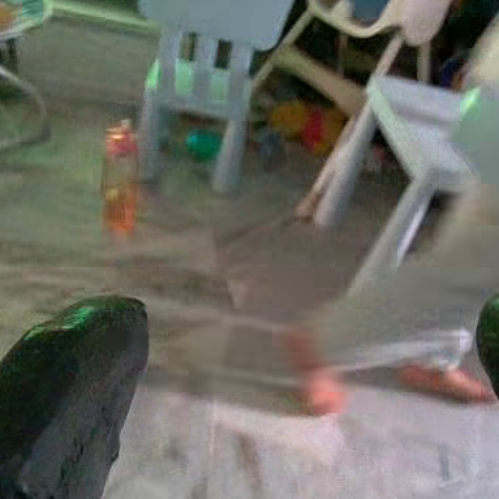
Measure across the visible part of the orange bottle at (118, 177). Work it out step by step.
True size ≈ 8.0 cm
Edges: (102, 177), (137, 177)
Size in the image = 137 - 102 = 35 px
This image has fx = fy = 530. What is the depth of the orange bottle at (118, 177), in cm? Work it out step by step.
Distance from the camera = focal length × true size / size in the image = 530 × 8.0 / 35 = 121.1 cm
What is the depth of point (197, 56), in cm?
135.6
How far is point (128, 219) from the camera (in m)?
1.323
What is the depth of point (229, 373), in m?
1.076
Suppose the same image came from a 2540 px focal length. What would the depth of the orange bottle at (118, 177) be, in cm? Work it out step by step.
Distance from the camera = focal length × true size / size in the image = 2540 × 8.0 / 35 = 580.6 cm
